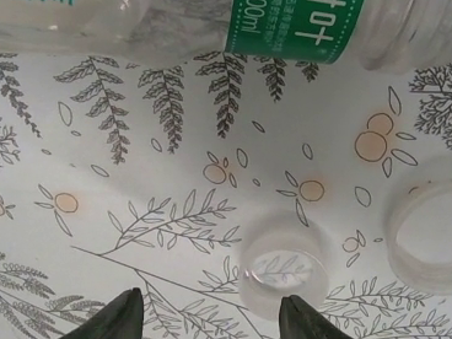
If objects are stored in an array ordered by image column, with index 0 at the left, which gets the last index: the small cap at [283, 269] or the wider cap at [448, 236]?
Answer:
The wider cap.
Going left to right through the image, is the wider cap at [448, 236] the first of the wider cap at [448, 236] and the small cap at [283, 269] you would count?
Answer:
No.
